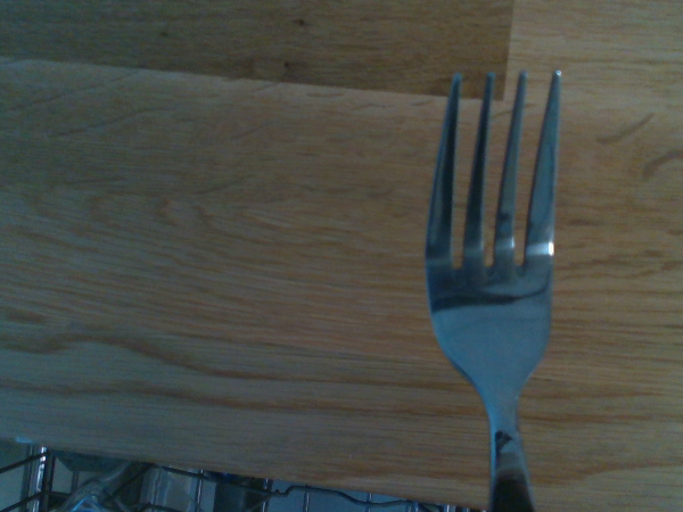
### The surface at [491, 129] is how far from the camera? Give it in centimetres.
Somewhere near 26.3 cm.

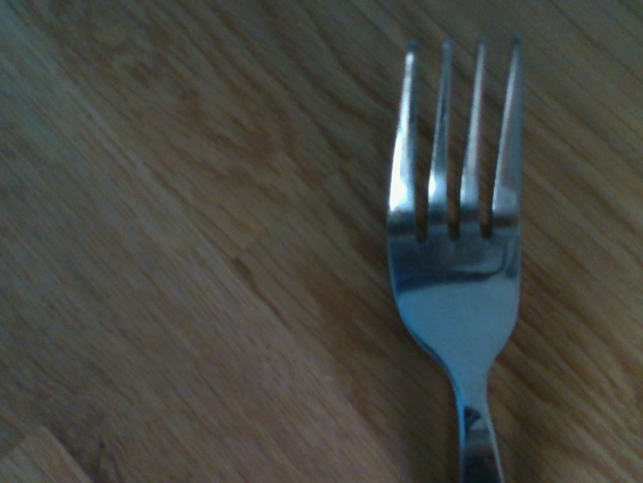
### The surface at [155, 448] is how far from the camera? Give it in centimetres.
Somewhere near 15.0 cm.

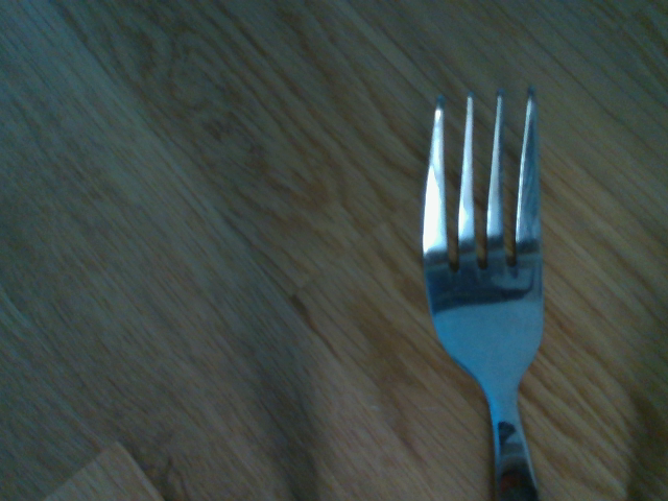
### The surface at [165, 367] is how far from the camera? Give it in centimetres.
Somewhere near 15.1 cm.

